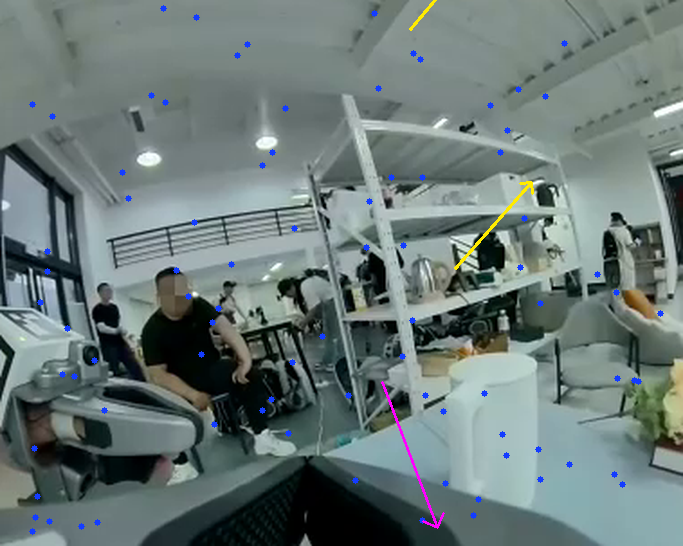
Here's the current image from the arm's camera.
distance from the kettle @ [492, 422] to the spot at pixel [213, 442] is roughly 2.02 m
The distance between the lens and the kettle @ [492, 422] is 0.31 m.
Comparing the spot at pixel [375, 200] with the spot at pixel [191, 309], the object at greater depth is the spot at pixel [191, 309].
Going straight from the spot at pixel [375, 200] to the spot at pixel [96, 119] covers 5.63 m.
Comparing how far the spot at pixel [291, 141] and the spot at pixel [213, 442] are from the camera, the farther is the spot at pixel [291, 141].
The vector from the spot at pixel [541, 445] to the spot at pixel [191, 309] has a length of 1.67 m.
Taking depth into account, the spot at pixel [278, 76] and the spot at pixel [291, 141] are 5.22 m apart.
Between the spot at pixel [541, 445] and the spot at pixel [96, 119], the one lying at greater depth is the spot at pixel [96, 119].
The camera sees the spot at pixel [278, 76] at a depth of 1.75 m.
